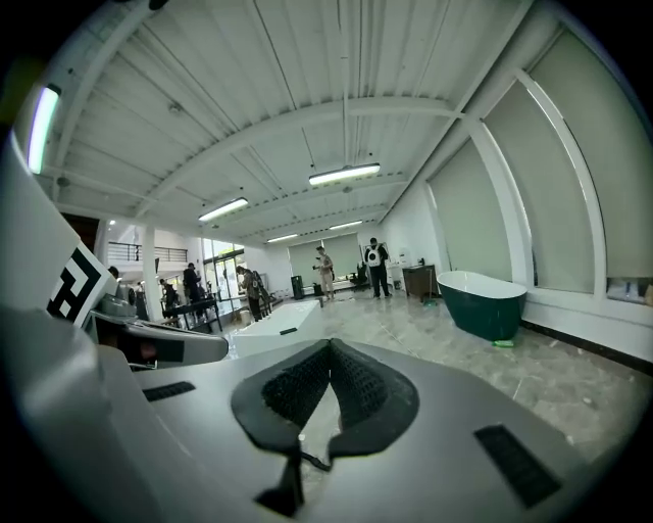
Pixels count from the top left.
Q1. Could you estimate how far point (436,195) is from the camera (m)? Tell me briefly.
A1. 2.74 m.

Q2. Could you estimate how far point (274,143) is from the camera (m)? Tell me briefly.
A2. 1.81 m.

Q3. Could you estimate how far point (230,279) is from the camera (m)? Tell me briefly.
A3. 4.67 m.

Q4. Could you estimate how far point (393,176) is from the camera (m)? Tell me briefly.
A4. 3.18 m.

